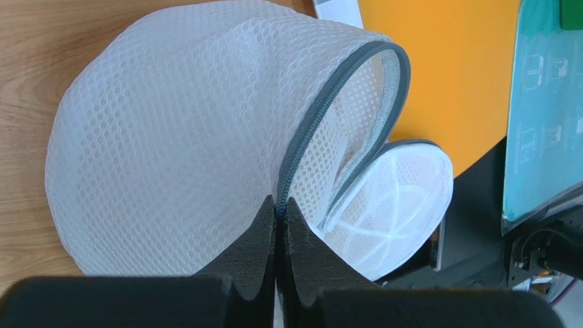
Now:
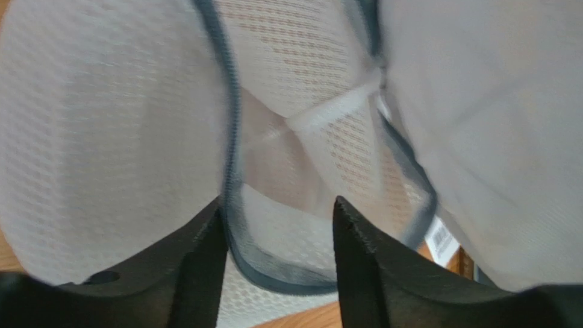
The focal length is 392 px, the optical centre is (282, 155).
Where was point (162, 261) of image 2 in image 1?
on the gripper
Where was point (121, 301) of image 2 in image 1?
on the gripper
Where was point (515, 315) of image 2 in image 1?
on the gripper
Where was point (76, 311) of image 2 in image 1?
on the gripper
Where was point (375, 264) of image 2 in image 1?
on the gripper
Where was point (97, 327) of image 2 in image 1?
on the gripper
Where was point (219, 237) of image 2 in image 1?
on the gripper
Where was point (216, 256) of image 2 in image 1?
on the gripper
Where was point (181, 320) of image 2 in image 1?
on the gripper
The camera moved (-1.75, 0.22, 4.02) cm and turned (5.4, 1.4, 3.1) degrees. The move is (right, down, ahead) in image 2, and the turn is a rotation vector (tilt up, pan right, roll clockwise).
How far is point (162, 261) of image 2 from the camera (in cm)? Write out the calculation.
In image 1: it moves with the camera, so can't triangulate
Depth by eye ≈ 8.6 cm
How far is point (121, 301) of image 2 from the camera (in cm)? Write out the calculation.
In image 1: it moves with the camera, so can't triangulate
Depth by eye ≈ 5.3 cm
